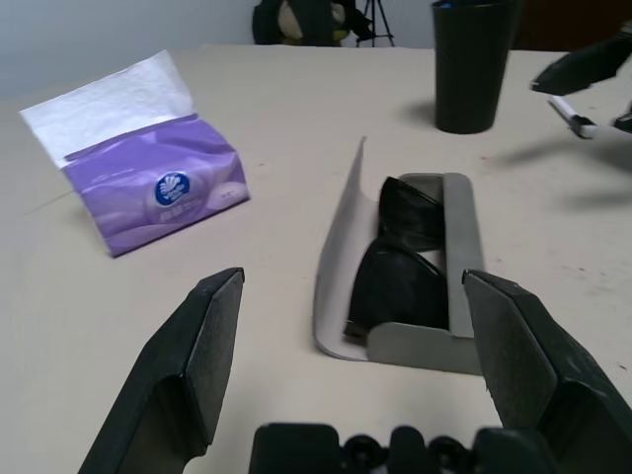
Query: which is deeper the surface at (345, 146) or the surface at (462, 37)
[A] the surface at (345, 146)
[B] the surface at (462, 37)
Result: [A] the surface at (345, 146)
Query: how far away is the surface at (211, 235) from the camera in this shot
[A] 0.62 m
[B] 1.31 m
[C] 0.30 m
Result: [C] 0.30 m
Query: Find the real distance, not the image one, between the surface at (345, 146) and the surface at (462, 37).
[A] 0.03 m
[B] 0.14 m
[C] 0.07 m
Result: [B] 0.14 m
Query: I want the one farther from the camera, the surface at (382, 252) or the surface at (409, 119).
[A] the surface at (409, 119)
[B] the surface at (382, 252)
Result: [A] the surface at (409, 119)
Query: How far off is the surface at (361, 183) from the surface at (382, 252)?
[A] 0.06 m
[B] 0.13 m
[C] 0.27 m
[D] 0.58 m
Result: [B] 0.13 m
